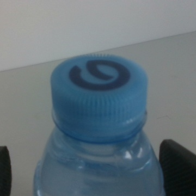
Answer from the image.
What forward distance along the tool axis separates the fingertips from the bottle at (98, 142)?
0.145 metres

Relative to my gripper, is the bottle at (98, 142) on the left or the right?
right

